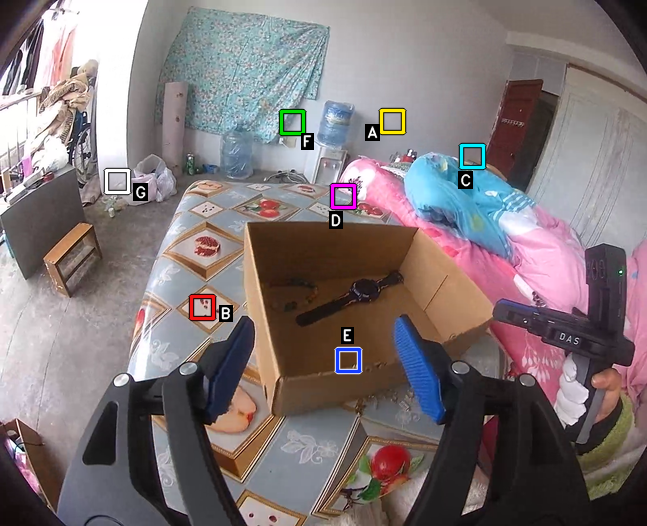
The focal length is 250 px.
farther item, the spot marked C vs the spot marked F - the spot marked C
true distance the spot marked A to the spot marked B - 242.2 centimeters
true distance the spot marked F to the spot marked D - 156.7 centimeters
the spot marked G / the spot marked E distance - 186.2 centimeters
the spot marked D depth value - 77.1 centimeters
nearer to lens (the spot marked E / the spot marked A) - the spot marked E
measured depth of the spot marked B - 31.9 centimeters
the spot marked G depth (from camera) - 122.0 centimeters
